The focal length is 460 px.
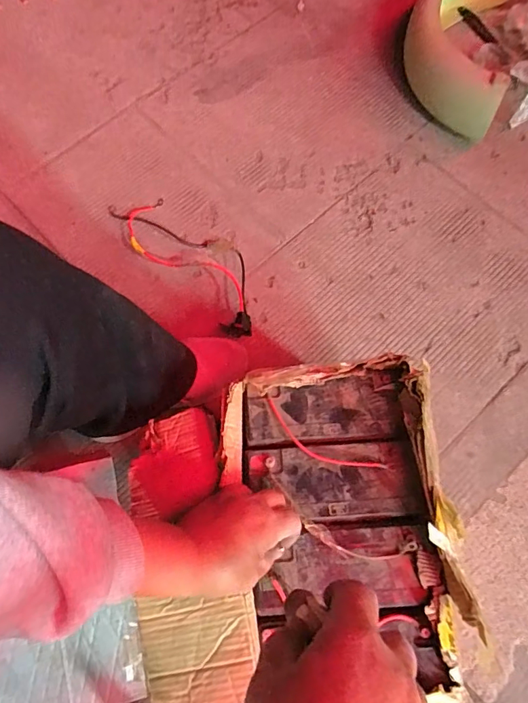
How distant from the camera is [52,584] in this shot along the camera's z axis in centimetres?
26.3

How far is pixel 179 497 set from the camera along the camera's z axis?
0.450 metres

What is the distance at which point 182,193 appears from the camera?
0.789m

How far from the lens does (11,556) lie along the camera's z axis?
9.54 inches

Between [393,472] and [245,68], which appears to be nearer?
[393,472]

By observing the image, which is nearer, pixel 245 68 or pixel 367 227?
pixel 367 227

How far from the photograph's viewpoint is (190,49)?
910mm

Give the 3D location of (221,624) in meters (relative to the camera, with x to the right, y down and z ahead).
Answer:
(-0.037, 0.234, 0.388)

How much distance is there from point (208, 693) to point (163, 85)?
3.052 ft

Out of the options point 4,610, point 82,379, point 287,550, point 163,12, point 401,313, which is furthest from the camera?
point 163,12

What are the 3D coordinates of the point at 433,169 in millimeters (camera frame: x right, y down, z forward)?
(294, -317, 843)

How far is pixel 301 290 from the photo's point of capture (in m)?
0.743

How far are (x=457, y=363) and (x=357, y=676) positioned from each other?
591mm

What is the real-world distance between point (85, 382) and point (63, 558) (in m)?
0.128

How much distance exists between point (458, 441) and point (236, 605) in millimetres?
419

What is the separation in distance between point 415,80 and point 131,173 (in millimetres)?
527

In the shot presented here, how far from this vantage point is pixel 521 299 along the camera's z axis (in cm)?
76.2

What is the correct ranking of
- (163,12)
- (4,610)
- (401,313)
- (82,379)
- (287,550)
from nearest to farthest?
(4,610) → (82,379) → (287,550) → (401,313) → (163,12)

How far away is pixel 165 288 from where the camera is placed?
28.52 inches

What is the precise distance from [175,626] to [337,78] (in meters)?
0.948

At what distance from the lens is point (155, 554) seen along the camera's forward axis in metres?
0.348

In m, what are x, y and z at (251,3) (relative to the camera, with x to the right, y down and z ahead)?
(-0.028, -0.707, 0.969)

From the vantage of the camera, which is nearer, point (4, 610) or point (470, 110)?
point (4, 610)
